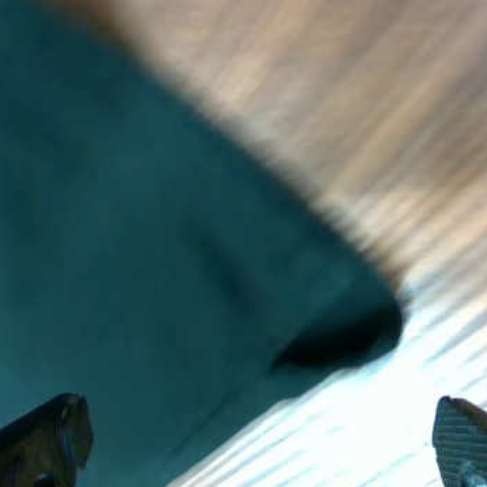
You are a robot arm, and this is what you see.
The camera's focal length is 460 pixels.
Specify the displacement of the fingertips to the black fabric at pixel (67, 251), resolved along the gripper's left-right, up-down and forward-back axes. Use cm. 6.6 cm left, 0.7 cm up and 6.7 cm forward
